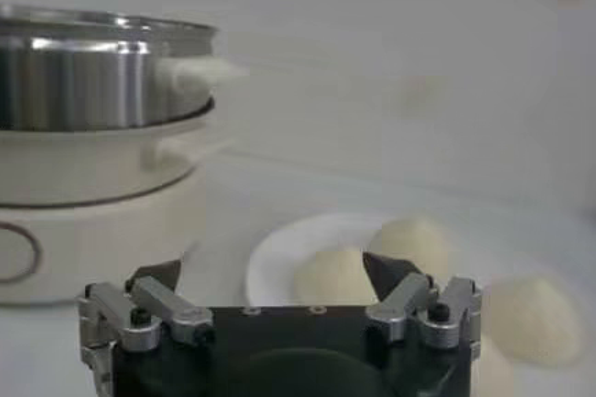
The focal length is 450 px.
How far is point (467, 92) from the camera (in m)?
0.659
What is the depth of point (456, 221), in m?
0.635
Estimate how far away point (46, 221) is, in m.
0.299
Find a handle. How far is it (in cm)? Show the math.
Pixel: (192, 74)
Endpoints: (201, 57), (201, 91)
Span in the image = 91 − 57 = 34 px
Actual span ≈ 2.5 cm
Depth = focal length × actual span ÷ span in the image = 450 × 2.5 ÷ 34 = 33.1 cm
